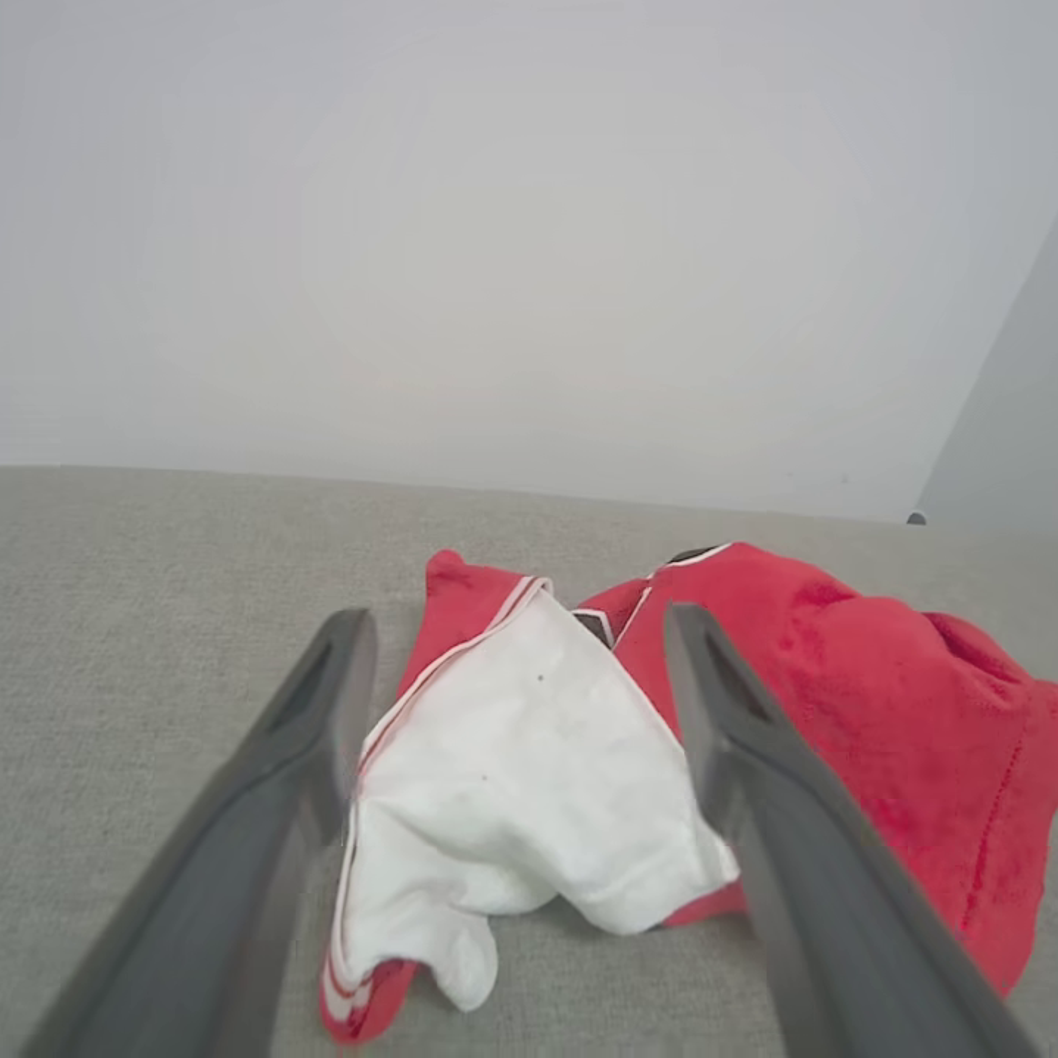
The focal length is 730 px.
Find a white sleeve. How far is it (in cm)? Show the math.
Pixel: (517, 771)
Endpoints: (340, 875), (659, 717)
Apparent span = √((659 − 340)² + (875 − 717)²) = 356 px
True span ≈ 9.8 cm
Depth = focal length × true span / apparent span = 730 × 9.8 / 356 = 20.1 cm
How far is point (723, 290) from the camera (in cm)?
64.7
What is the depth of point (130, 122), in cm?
50.5
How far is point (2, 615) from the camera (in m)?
0.327
